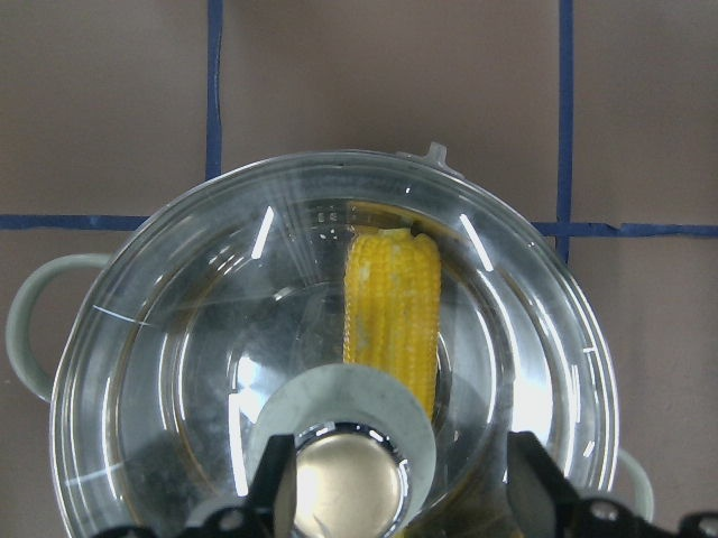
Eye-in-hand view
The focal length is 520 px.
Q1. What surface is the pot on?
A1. It is on a brownish tiled surface with dark blue lines between the tiles.

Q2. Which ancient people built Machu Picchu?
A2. The Inca

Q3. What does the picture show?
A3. A gripper is above a pot with light-coloured handles and a clear lid, with a yellow ear of corn visible through it.

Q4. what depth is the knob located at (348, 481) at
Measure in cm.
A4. 16.0

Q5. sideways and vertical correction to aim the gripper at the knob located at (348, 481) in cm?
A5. left: 1.6, then down: 0.8

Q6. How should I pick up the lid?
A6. Grip the knob in the middle firmly and lift the lid straight up, keeping it level since it looks like glass.

